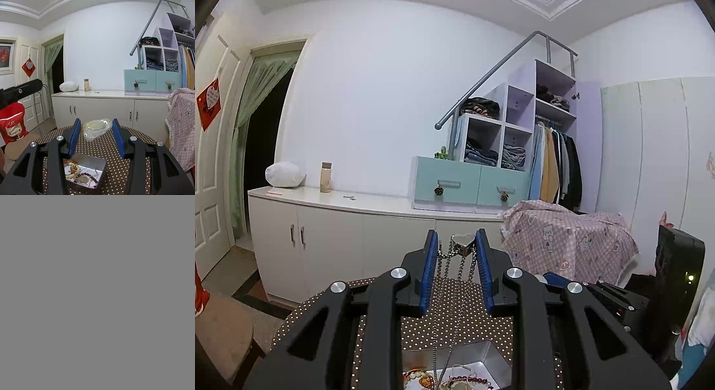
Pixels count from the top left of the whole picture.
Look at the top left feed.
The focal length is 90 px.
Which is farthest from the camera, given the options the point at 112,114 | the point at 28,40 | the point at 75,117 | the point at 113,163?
the point at 28,40

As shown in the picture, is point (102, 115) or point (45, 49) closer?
point (102, 115)

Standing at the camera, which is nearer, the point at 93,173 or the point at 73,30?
the point at 93,173

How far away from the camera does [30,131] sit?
4.919ft

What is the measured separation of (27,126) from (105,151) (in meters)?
1.903

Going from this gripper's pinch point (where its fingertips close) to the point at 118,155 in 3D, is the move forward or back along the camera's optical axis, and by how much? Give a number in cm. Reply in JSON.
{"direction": "forward", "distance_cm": 14.5}

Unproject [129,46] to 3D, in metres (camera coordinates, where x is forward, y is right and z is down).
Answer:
(1.189, 0.480, -0.760)

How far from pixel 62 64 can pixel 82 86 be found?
993 millimetres

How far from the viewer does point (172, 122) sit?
71.5 cm

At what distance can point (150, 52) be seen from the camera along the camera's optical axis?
0.985 m

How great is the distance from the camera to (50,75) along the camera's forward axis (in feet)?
7.362

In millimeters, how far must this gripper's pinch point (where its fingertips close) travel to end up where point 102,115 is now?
935

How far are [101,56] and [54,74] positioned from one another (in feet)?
4.880

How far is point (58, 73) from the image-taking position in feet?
7.182

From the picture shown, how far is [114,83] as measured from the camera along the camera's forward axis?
1386 millimetres

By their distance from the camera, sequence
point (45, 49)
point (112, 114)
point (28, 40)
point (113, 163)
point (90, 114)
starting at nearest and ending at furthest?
point (113, 163), point (112, 114), point (90, 114), point (28, 40), point (45, 49)

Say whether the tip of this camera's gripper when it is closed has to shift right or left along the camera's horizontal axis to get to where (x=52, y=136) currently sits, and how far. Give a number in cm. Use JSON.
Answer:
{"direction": "left", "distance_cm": 21.7}

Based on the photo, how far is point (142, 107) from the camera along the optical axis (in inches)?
34.51

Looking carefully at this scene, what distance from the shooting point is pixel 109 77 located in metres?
1.396

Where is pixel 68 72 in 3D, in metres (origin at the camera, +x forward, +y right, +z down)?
(1.637, -0.545, -0.477)

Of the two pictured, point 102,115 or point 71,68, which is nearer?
point 102,115

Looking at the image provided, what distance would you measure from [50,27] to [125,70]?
2.145 metres

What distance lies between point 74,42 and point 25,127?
5.182 ft

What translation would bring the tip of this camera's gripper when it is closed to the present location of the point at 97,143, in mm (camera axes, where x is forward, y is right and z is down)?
(219, 3, 153)

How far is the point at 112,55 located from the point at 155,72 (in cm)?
71.0

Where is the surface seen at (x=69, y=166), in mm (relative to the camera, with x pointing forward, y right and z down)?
(223, -86, 217)

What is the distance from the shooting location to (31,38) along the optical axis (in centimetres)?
137.2
